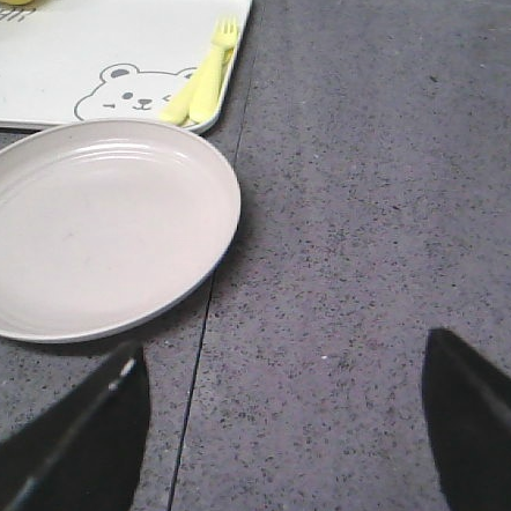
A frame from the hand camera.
Q: How far am I from the plate at (93, 223), measured at the fingertips? Use inches.
A: ~12.7 inches
